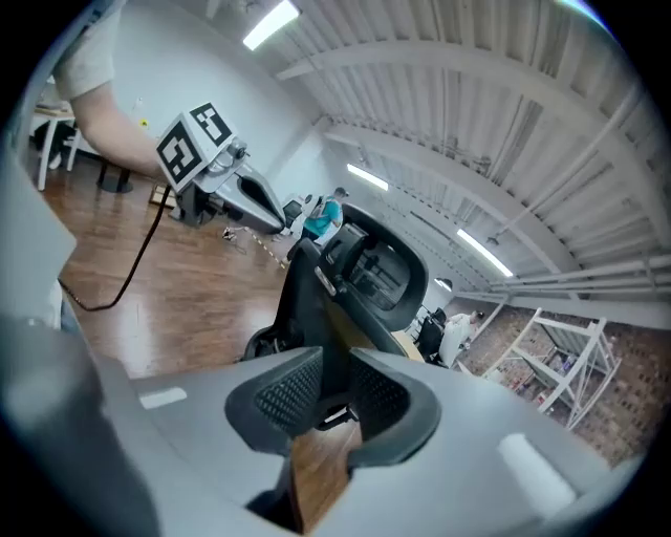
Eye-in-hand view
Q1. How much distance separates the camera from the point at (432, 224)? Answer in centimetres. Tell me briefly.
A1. The point at (432, 224) lies at roughly 357.6 cm from the camera.

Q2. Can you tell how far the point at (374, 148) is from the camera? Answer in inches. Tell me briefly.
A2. The distance between the lens and the point at (374, 148) is 91.5 in.

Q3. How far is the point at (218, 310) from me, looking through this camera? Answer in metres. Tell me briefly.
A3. The point at (218, 310) sits 1.111 m from the camera.

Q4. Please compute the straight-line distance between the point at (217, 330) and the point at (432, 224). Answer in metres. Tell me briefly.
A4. The 3D distance between the point at (217, 330) and the point at (432, 224) comes to 4.479 m.

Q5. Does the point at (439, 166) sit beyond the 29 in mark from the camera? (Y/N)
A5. Y

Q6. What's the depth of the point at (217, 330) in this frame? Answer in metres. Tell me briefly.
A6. From the lens, the point at (217, 330) is about 0.973 m away.

